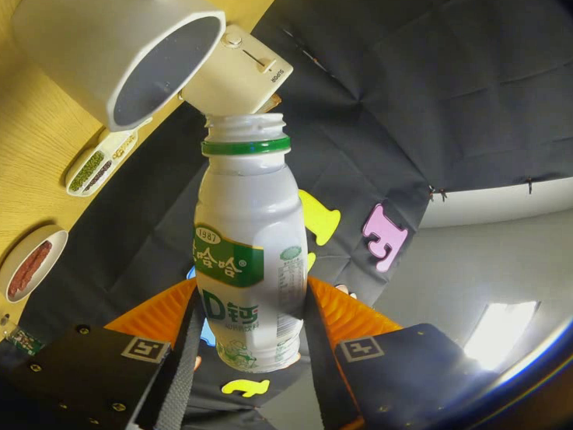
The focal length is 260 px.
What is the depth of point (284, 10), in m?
0.893
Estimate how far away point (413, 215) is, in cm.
141.1
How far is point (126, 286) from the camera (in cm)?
67.9
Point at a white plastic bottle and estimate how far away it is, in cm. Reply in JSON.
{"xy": [249, 233], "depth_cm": 9.9}
